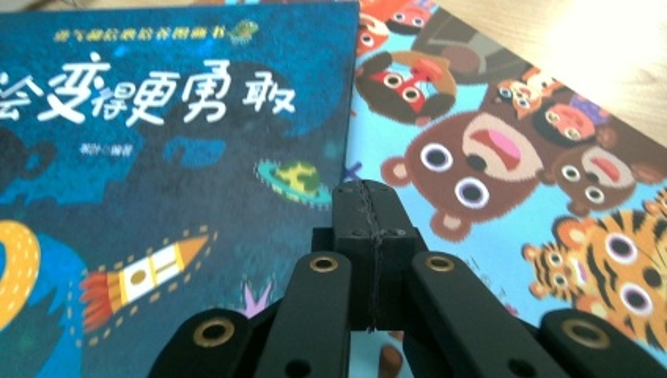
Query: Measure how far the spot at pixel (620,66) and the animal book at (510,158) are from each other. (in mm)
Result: 83 mm
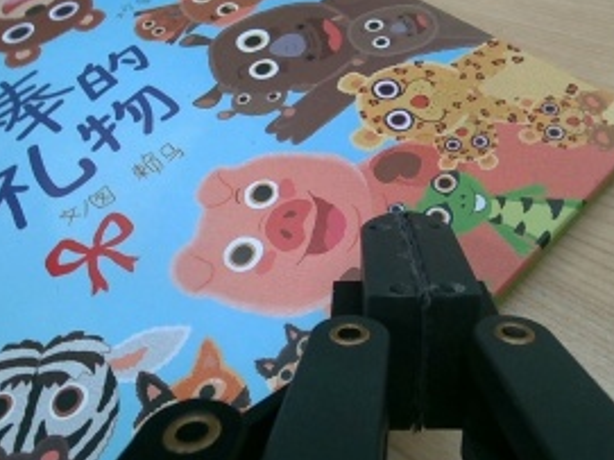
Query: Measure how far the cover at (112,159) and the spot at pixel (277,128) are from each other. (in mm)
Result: 50 mm
